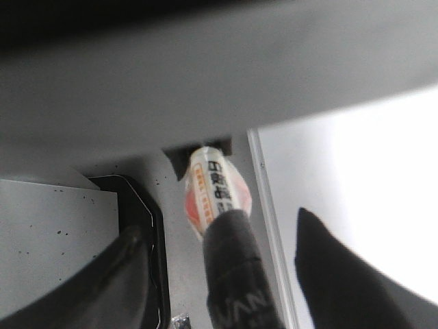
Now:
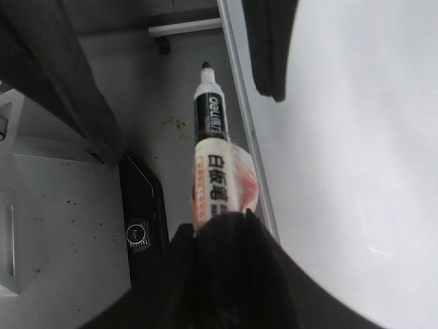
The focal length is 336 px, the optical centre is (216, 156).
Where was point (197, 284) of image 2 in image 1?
on the gripper
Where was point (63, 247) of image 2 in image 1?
[48, 282]
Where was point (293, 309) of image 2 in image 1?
on the gripper
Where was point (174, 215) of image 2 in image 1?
[174, 246]
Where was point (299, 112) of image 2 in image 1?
[315, 144]
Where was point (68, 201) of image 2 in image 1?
[59, 232]
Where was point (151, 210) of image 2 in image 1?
[149, 240]
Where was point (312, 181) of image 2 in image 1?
[330, 226]
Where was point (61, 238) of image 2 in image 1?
[46, 273]
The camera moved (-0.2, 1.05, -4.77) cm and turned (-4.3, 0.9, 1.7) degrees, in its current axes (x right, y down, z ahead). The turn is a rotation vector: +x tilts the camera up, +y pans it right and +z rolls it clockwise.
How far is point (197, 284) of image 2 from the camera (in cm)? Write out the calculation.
In image 1: it moves with the camera, so can't triangulate
Depth ~ 7.7 cm
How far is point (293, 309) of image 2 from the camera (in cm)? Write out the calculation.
In image 1: it moves with the camera, so can't triangulate
Depth ~ 6.5 cm
